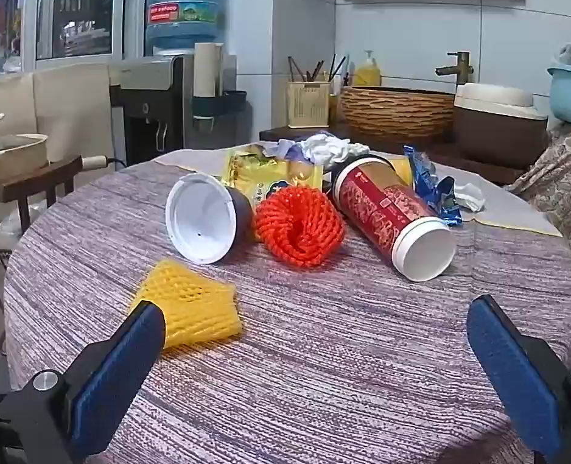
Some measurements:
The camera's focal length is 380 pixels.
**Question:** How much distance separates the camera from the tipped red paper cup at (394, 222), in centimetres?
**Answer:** 33.9 centimetres.

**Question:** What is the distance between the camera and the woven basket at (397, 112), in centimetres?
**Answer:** 89.6 centimetres.

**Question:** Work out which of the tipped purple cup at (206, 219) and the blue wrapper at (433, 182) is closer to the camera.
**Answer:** The tipped purple cup.

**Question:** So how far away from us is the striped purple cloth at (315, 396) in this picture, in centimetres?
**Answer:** 22.4 centimetres.

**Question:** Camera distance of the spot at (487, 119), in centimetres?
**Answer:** 71.2 centimetres.

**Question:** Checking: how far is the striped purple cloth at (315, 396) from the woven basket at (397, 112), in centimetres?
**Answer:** 83.2 centimetres.

